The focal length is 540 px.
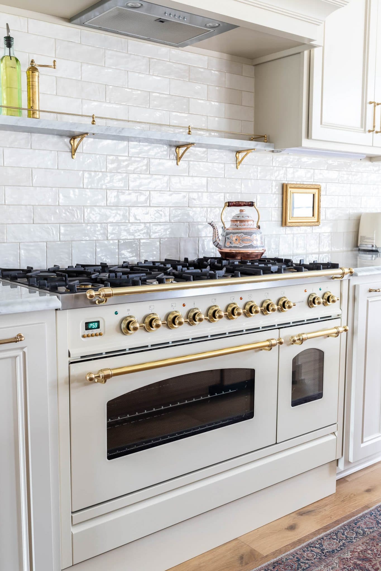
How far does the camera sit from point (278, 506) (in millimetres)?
2170

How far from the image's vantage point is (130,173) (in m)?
2.34

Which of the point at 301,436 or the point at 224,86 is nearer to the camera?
the point at 301,436

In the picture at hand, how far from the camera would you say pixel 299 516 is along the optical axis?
7.20ft

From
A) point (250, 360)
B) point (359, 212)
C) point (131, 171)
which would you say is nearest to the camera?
point (250, 360)

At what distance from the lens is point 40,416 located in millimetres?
1459

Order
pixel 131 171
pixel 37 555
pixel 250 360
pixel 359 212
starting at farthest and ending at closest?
pixel 359 212 > pixel 131 171 > pixel 250 360 > pixel 37 555

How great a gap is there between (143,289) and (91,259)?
0.75 metres

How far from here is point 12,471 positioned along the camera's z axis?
4.71ft

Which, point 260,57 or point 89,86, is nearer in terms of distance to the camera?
point 89,86

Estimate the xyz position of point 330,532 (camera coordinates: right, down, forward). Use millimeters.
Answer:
(541, 958, 2078)

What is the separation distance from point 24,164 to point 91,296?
838 millimetres

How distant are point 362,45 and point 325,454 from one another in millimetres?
1971

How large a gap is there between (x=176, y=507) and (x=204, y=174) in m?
1.52

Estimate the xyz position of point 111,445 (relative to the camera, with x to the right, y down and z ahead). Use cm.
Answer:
(-24, 49, 162)

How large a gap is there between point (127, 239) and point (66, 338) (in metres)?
0.95

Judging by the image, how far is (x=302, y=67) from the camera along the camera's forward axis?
2480 millimetres

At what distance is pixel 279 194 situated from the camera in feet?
9.53

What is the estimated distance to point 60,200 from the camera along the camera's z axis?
7.07ft

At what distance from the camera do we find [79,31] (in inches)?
84.8

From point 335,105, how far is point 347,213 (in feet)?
2.82

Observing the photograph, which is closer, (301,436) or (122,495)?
(122,495)

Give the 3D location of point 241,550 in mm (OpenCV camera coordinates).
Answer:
(187, 970, 1959)
